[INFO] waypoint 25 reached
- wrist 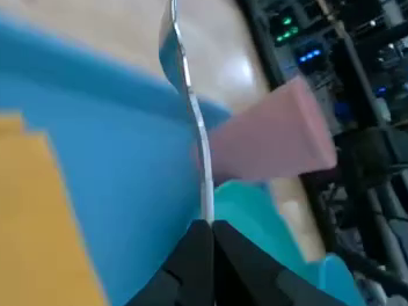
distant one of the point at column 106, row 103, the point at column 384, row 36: The point at column 384, row 36
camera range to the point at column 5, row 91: 0.194 m
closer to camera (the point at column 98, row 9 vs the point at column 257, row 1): The point at column 98, row 9
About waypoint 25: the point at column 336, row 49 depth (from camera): 1.216 m
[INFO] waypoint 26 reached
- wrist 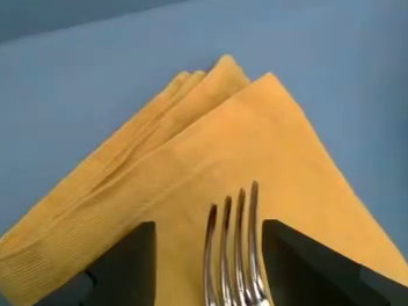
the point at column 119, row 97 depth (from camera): 0.131 m
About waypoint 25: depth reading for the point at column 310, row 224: 0.669 m
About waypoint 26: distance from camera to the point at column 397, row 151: 0.209 m
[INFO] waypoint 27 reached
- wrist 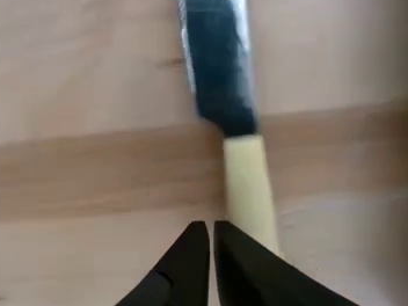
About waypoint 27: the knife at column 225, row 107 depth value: 0.109 m
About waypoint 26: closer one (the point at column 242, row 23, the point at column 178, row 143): The point at column 178, row 143
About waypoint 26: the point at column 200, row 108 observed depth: 0.137 m
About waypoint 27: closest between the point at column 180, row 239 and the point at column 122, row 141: The point at column 180, row 239
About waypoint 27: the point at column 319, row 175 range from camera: 0.120 m
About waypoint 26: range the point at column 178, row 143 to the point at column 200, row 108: 0.022 m
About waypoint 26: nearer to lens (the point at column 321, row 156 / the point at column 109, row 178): The point at column 109, row 178
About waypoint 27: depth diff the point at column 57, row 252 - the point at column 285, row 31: 0.021 m
